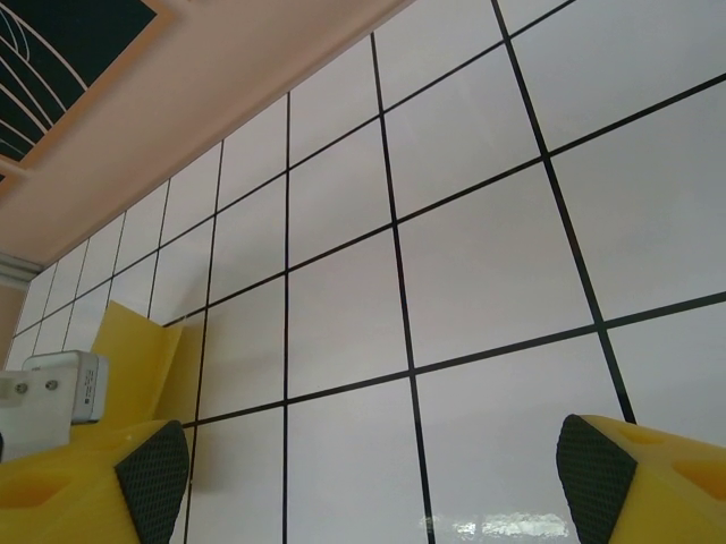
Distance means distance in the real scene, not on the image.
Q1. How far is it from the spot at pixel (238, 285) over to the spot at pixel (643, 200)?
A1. about 29.6 cm

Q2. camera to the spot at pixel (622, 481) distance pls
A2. about 7.1 cm

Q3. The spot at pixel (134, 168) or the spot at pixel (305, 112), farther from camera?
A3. the spot at pixel (134, 168)

